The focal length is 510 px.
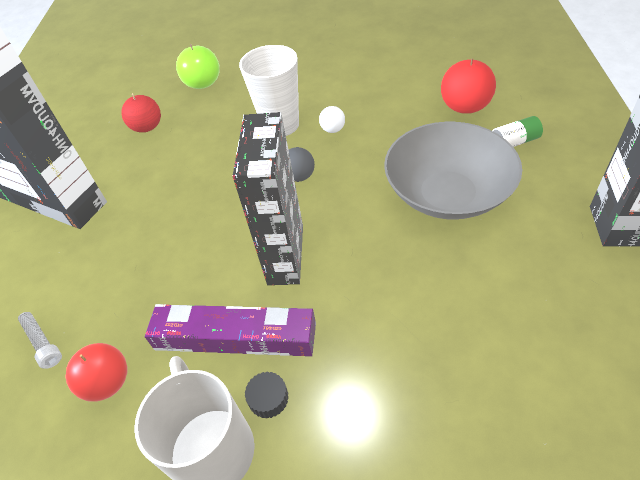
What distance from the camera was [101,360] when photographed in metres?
0.526

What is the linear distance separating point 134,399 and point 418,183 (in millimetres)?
443

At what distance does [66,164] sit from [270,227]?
315 mm

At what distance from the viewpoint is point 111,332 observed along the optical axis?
60.8cm

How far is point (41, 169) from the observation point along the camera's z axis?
636 mm

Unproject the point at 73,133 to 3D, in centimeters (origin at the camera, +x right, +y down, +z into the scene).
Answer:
(-41.4, -17.9, 86.4)

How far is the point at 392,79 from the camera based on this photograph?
0.870m

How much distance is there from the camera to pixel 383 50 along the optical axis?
928 mm

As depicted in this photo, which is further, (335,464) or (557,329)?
(557,329)

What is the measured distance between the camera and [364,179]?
726 millimetres

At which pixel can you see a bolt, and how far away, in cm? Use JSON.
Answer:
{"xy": [39, 342], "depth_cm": 58.6}

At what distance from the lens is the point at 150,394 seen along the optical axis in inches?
17.74

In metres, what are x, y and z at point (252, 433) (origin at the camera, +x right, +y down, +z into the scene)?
(-0.068, 0.194, 0.515)

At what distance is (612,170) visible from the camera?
1.928 feet

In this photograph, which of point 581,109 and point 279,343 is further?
point 581,109

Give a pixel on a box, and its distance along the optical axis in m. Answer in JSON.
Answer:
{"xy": [269, 197], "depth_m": 0.506}

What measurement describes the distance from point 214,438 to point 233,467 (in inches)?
2.29

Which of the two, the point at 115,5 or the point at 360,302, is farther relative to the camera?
the point at 115,5

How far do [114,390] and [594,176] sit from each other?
646 mm
